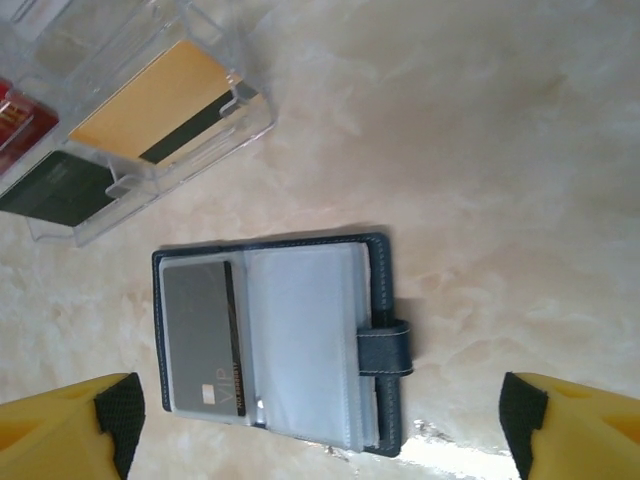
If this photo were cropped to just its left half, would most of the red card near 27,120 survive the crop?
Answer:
Yes.
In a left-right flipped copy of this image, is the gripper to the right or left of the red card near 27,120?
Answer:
Left.
